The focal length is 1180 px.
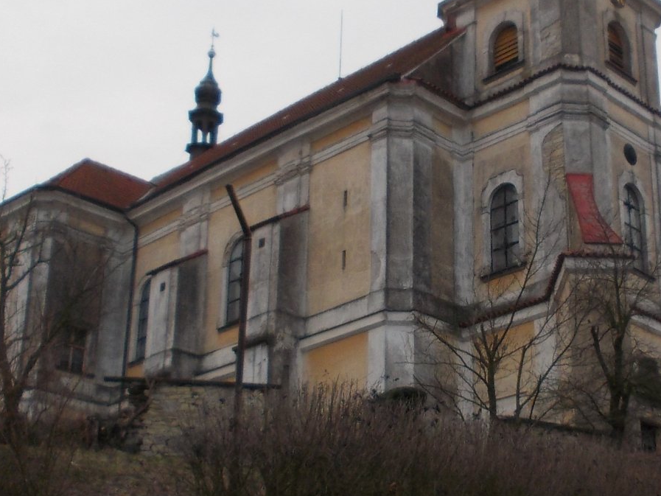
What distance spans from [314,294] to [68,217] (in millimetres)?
10675

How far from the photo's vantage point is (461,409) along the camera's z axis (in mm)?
23709

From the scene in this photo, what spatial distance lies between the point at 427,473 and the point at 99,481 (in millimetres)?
6028

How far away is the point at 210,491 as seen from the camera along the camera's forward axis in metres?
10.2

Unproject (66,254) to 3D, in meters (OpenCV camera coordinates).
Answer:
(-7.70, 0.20, 35.57)

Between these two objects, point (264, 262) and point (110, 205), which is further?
point (110, 205)

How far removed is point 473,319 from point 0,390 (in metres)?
12.3

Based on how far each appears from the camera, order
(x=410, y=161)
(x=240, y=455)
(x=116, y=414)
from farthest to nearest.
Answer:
(x=410, y=161) > (x=116, y=414) > (x=240, y=455)

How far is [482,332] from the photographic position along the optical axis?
18.9 metres

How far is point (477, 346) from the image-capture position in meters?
19.0

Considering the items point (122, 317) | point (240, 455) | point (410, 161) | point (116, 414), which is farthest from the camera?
point (122, 317)

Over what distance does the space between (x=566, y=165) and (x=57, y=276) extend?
1636 centimetres

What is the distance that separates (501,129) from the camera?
28572 mm

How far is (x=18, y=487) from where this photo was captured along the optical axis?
511 inches

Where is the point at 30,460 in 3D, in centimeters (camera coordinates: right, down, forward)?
(-331, 237, 1345)

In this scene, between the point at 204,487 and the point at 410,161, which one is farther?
the point at 410,161

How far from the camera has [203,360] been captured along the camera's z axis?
103ft

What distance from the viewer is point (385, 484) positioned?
10362mm

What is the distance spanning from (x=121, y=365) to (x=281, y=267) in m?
8.93

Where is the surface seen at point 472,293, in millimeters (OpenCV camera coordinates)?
(3374, 1082, 27663)

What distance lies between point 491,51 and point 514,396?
1121 centimetres

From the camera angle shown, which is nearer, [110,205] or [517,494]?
[517,494]

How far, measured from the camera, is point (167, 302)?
31.9 metres
